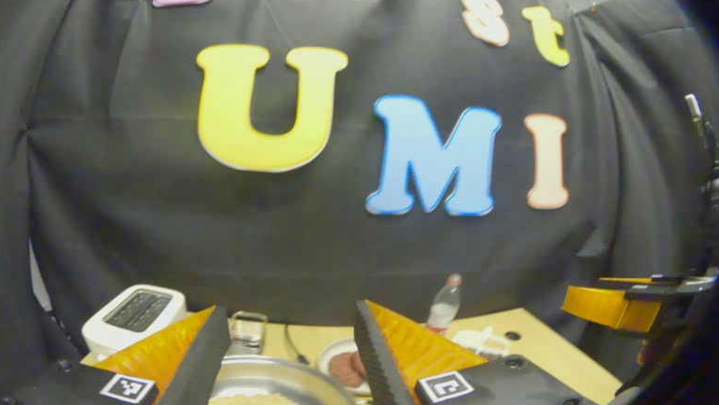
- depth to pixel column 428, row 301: 79cm
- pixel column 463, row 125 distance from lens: 68cm
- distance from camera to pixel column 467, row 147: 69cm
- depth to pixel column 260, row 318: 69cm
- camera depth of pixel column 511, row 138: 72cm
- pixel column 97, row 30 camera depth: 40cm
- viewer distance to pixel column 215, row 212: 59cm
